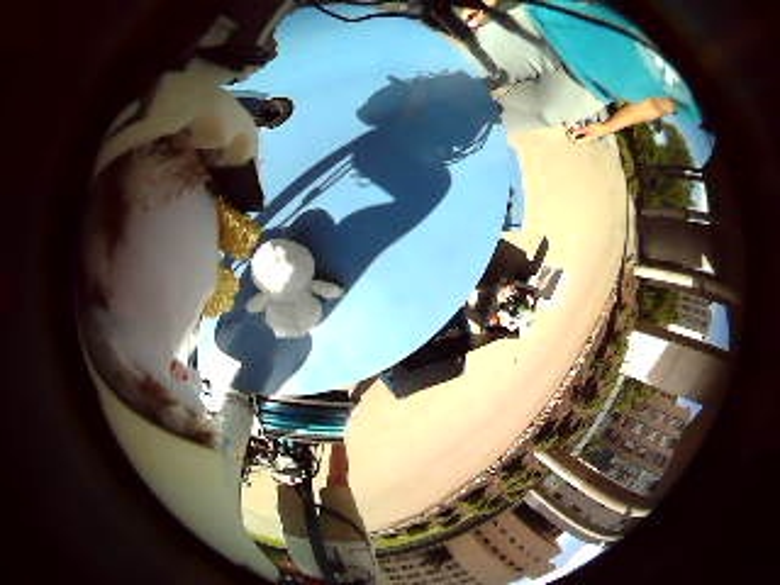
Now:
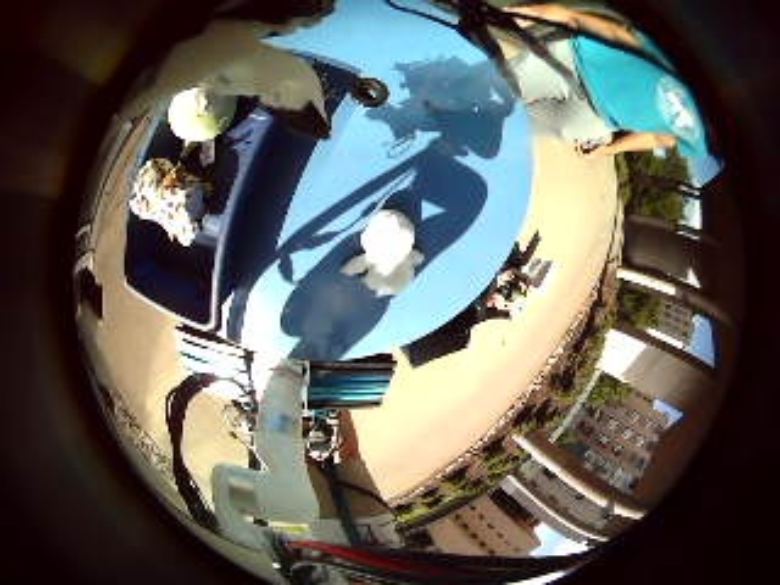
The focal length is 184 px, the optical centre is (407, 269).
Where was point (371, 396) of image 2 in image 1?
[331, 431]
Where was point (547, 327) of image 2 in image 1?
[564, 339]
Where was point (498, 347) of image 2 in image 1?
[510, 366]
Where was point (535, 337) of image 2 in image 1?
[551, 351]
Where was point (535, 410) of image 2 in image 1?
[557, 425]
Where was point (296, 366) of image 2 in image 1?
[243, 395]
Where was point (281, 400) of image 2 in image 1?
[229, 425]
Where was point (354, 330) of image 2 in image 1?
[279, 368]
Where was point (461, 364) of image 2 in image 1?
[469, 387]
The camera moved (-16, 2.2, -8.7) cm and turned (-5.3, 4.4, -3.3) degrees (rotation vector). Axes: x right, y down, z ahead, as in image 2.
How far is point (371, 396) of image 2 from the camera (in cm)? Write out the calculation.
Match in image 1: (331, 431)
Lens distortion: too large to triangulate
Depth ≈ 47.0 cm
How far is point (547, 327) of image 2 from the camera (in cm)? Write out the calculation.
Match in image 1: (564, 339)
Lens distortion: too large to triangulate
Depth ≈ 267.7 cm
